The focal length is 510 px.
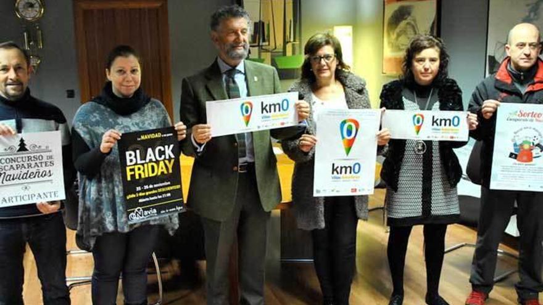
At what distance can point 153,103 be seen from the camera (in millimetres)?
2145

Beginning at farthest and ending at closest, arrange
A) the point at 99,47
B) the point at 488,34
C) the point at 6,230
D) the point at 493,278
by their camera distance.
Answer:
the point at 99,47 > the point at 488,34 > the point at 493,278 > the point at 6,230

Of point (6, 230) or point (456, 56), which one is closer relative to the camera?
point (6, 230)

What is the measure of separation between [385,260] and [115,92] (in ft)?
7.35

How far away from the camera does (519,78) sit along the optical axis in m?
2.51

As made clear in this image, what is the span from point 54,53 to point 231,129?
4.66 metres

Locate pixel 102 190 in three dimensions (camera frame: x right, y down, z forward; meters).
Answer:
(-0.67, 0.15, 2.03)

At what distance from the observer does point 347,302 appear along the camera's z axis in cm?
259

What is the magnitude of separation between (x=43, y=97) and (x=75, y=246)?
8.75 feet

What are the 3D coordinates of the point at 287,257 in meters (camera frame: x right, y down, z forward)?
(0.11, 0.72, 3.51)

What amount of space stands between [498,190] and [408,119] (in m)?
0.66

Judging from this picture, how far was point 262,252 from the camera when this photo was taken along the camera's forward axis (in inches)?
93.0

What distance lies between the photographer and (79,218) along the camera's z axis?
6.72ft

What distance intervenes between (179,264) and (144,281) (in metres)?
1.25

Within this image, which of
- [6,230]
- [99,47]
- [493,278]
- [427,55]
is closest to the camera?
[6,230]

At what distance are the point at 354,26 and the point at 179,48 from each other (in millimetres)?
2218

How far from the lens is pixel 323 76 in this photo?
7.71ft

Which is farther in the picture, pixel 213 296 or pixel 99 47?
pixel 99 47

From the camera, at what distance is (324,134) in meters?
2.32

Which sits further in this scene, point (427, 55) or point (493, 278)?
point (493, 278)

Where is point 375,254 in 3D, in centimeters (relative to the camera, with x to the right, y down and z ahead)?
(73, 72, 361)

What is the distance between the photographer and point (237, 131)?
84.0 inches

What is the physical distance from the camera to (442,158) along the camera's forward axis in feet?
8.07
